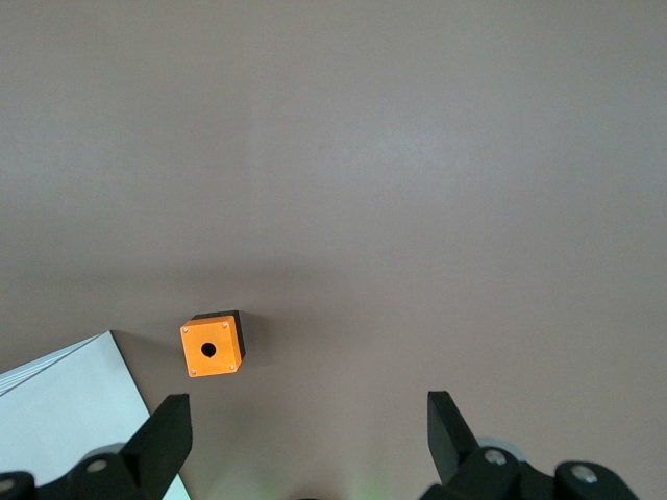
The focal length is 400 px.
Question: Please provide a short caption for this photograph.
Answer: Gripper view of a plain surface

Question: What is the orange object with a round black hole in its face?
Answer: A small box-shaped device

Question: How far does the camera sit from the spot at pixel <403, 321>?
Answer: Estimated at 64.4 cm.

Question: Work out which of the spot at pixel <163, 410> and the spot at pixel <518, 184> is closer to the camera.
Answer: The spot at pixel <163, 410> is nearer.

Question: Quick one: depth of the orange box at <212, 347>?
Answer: The depth is 59.0 cm.

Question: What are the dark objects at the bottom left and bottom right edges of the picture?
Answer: They are the black fingers of a gripper.

